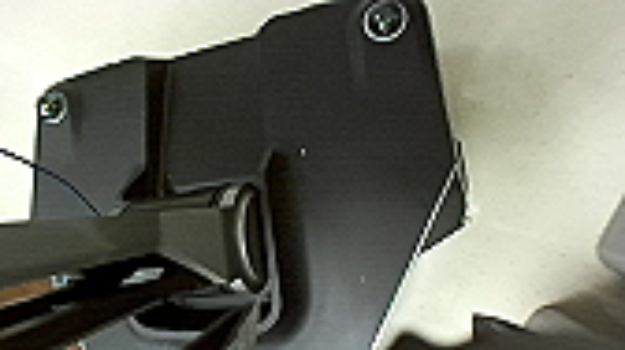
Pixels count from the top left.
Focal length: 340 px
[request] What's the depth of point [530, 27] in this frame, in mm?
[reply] 595 millimeters.
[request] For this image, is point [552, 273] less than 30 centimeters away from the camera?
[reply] No.
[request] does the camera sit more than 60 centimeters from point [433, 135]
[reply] No.
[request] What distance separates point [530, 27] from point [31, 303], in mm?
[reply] 771 millimeters.
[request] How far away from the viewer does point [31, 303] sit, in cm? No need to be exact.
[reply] 24 centimeters.
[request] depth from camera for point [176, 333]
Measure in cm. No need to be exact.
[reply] 40 centimeters.
